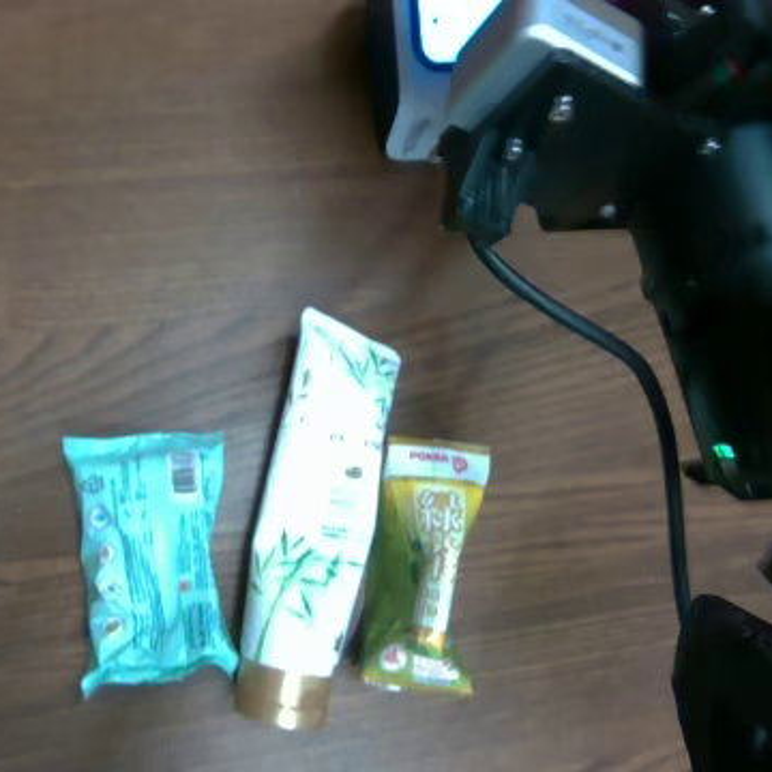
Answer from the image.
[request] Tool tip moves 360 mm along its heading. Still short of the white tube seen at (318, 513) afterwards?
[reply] nope
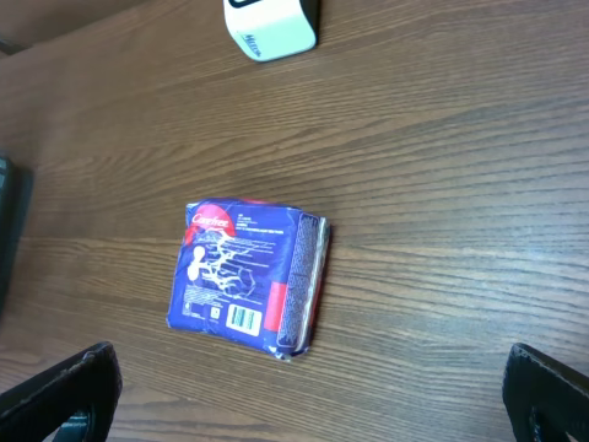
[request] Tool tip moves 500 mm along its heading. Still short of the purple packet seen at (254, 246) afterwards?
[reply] nope
